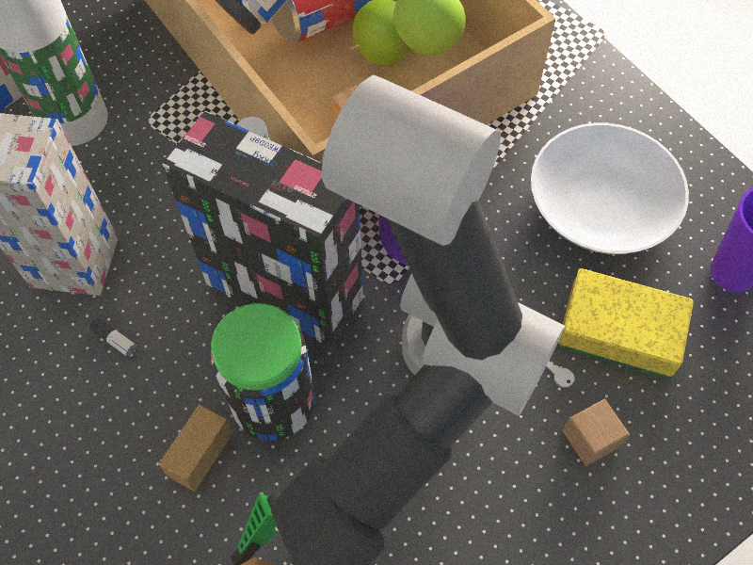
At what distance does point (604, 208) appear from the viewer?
3.102ft

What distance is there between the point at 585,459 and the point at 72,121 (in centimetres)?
63.6

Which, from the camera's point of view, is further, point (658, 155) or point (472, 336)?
point (658, 155)

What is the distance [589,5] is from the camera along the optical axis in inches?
84.54

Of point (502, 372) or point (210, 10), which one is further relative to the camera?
point (210, 10)

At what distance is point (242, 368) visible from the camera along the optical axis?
715 millimetres

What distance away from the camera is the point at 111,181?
3.180 feet

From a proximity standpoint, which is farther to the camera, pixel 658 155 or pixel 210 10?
pixel 210 10

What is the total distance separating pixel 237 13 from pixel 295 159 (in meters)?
0.274

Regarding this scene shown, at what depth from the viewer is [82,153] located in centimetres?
98.7

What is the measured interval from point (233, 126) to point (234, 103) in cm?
25.8

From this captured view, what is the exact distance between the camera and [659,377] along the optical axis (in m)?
0.859

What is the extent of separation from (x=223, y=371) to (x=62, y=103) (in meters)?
0.396

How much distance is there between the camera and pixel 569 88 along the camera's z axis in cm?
102.8

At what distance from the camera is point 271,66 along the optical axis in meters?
1.040

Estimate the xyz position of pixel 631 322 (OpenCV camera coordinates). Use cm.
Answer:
(24.3, 3.8, 84.6)

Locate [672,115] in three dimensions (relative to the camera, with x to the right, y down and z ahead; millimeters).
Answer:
(337, -190, 1009)
